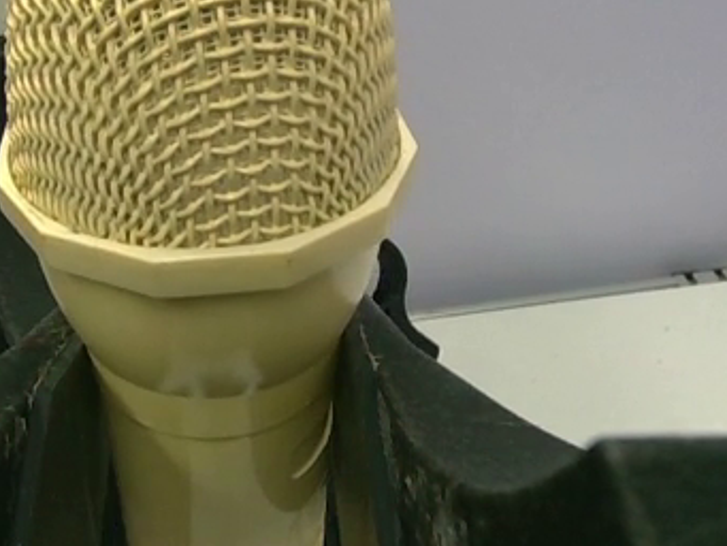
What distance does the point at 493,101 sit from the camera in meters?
0.778

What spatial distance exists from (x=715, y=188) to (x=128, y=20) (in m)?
0.882

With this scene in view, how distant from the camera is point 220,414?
0.344ft

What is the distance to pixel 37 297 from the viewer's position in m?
0.156

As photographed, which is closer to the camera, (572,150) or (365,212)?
(365,212)

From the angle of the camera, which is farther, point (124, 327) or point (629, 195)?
point (629, 195)

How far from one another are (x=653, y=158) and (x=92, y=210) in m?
0.823

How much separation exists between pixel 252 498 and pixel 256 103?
6.2 cm

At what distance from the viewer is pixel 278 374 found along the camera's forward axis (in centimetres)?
10.2

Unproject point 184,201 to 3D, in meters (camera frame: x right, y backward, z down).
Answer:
(-0.018, -0.083, -0.007)

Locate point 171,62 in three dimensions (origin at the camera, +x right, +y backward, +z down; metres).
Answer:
(-0.018, -0.078, -0.020)

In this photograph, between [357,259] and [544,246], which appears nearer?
[357,259]

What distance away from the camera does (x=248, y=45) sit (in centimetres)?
7.9

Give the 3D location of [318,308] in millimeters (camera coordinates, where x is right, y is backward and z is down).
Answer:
(-5, -97, 4)

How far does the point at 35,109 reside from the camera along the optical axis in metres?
0.083

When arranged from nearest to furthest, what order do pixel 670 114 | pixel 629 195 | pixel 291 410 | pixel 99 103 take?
1. pixel 99 103
2. pixel 291 410
3. pixel 670 114
4. pixel 629 195

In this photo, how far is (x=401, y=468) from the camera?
71 millimetres

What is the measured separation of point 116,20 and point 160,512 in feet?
0.244

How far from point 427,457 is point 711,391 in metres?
0.753

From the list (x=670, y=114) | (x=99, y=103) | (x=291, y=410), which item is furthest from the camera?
(x=670, y=114)

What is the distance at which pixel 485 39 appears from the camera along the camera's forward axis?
0.739 meters

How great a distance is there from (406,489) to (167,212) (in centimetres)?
3.8

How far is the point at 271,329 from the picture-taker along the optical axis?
9.5cm
